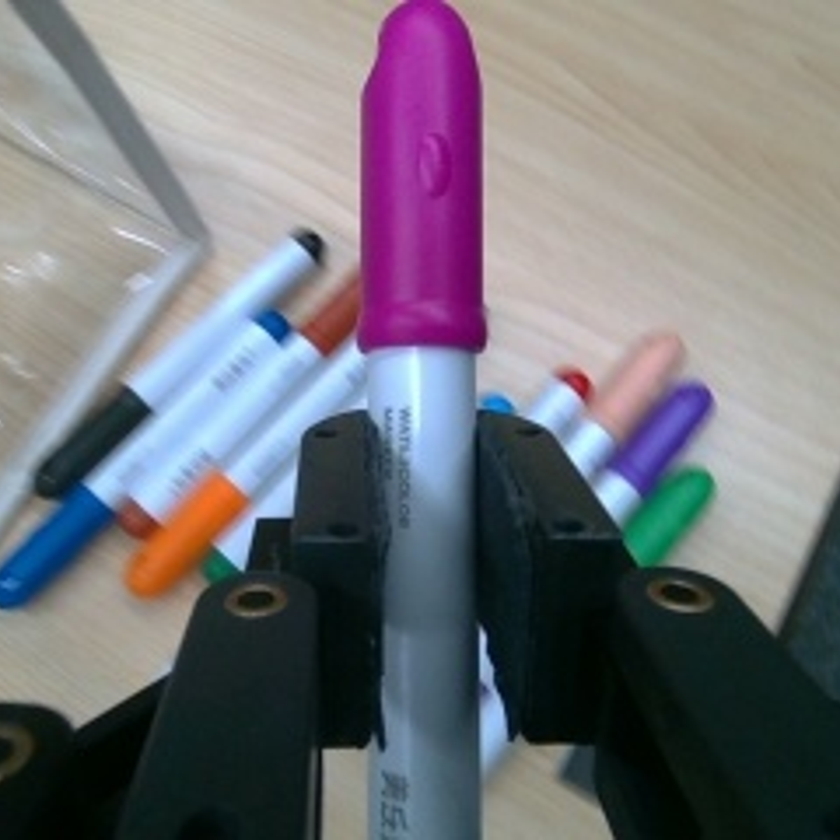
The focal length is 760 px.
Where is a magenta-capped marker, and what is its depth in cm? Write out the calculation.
Location: (421, 96)
Edges: (365, 175), (481, 175)
Span in pixels = 481 - 365 = 116 px
Physical span ≈ 1.7 cm
Depth = focal length · physical span / span in pixels = 760 · 1.7 / 116 = 11.1 cm
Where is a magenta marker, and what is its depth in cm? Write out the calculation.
Location: (421, 330)
Edges: (376, 420), (474, 420)
Span in pixels = 474 - 376 = 98 px
Physical span ≈ 1.4 cm
Depth = focal length · physical span / span in pixels = 760 · 1.4 / 98 = 10.9 cm
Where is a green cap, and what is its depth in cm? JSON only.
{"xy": [673, 505], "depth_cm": 25.2}
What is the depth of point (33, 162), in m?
0.31
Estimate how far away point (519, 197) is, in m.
0.30
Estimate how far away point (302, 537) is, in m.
0.08
